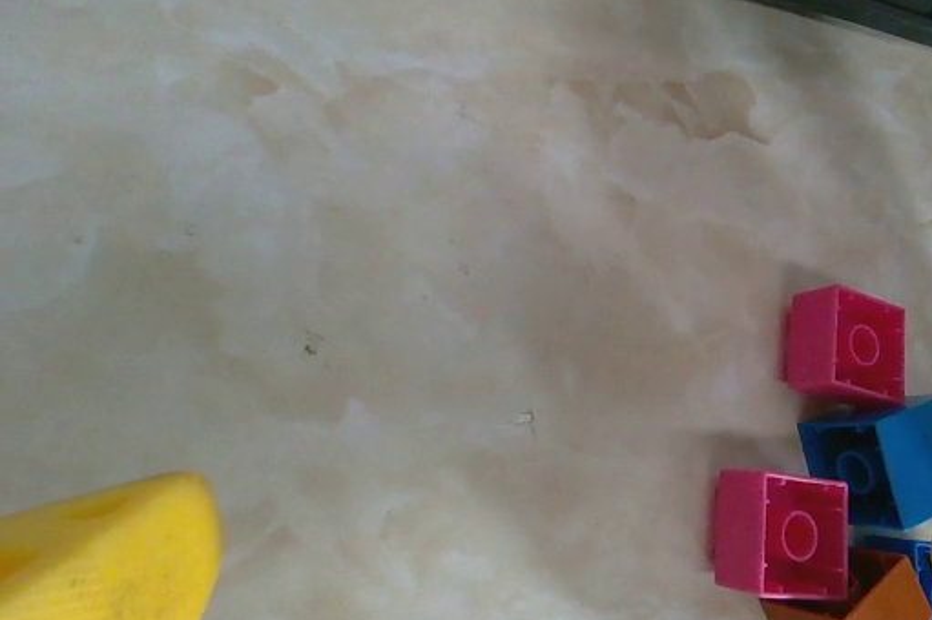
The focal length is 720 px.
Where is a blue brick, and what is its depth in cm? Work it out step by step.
Pixel: (898, 458)
Endpoints: (878, 413), (904, 528)
Apparent span = √((904 - 878)² + (528 - 413)²) = 118 px
Actual span ≈ 3.3 cm
Depth = focal length × actual span / apparent span = 720 × 3.3 / 118 = 20.1 cm
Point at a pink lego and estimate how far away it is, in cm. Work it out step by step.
Pixel: (779, 526)
Endpoints: (714, 535), (847, 535)
Apparent span = 847 - 714 = 133 px
Actual span ≈ 3.7 cm
Depth = focal length × actual span / apparent span = 720 × 3.7 / 133 = 20.0 cm
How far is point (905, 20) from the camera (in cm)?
25.9
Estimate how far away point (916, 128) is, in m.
0.300
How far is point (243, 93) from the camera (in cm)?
17.6
